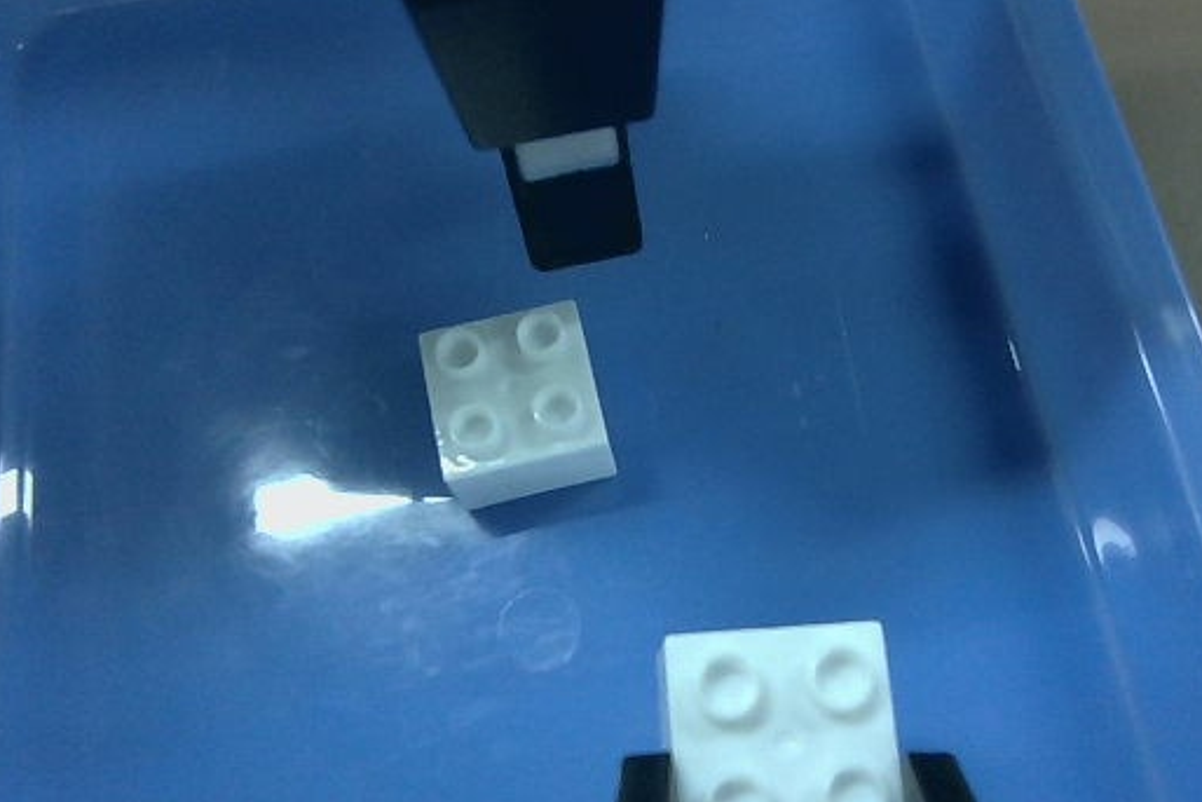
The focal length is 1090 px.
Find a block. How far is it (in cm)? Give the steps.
Location: (783, 744)
Endpoints: (673, 755), (895, 735)
Apparent size = √((895 − 673)² + (755 − 735)²) = 223 px
Real size ≈ 3.1 cm
Depth = focal length × real size ÷ apparent size = 1090 × 3.1 ÷ 223 = 15.2 cm
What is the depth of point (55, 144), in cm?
25.3
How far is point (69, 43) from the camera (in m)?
0.263
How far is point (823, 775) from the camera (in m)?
0.150
